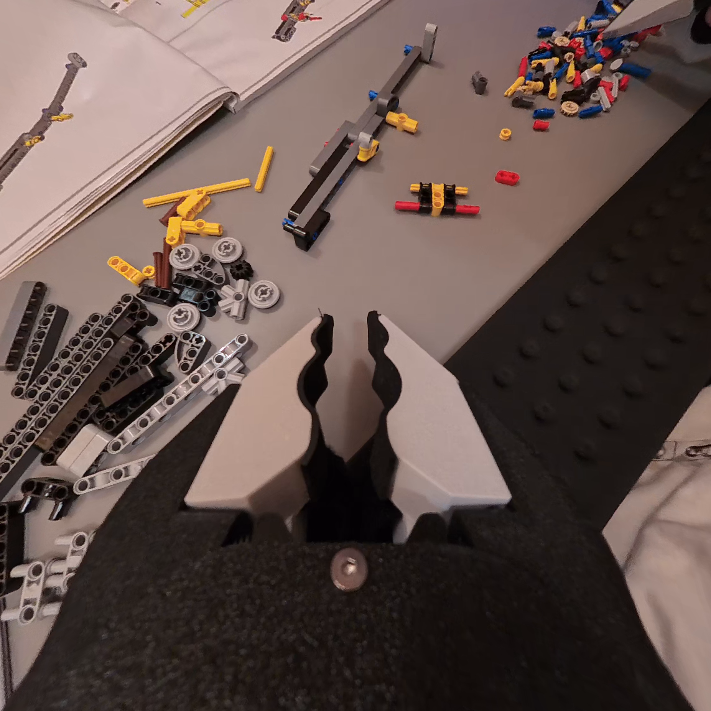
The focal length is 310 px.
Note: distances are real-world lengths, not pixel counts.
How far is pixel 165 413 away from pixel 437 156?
24.6 centimetres

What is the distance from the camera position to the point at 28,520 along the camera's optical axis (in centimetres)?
14.8

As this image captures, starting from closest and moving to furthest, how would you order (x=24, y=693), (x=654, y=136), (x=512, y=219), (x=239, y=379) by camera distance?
(x=24, y=693), (x=239, y=379), (x=512, y=219), (x=654, y=136)

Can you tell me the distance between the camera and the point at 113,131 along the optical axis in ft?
0.715

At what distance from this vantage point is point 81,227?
202 mm

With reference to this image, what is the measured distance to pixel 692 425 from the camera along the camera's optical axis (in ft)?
0.596

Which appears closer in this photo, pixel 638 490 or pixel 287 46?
pixel 638 490

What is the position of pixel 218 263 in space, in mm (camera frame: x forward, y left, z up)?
(188, 84, 56)

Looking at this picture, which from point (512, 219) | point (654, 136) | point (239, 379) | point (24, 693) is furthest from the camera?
point (654, 136)

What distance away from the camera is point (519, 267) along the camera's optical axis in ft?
0.650

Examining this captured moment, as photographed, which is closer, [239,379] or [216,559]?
[216,559]

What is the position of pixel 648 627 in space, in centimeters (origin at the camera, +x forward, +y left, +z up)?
(13.6, -12.8, -11.9)

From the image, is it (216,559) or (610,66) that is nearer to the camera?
(216,559)

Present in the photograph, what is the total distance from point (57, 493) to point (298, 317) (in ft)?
0.474

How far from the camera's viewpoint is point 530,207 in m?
0.213

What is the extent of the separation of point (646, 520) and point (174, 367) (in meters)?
0.261

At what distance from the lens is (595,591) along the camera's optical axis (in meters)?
0.051

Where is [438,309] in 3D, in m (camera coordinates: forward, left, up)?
(0.188, -0.050, 0.028)

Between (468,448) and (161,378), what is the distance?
0.159 m

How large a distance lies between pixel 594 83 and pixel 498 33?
0.312 feet

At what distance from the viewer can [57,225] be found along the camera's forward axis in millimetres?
197

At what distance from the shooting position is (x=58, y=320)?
176mm

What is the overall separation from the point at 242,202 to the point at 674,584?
1.023 feet
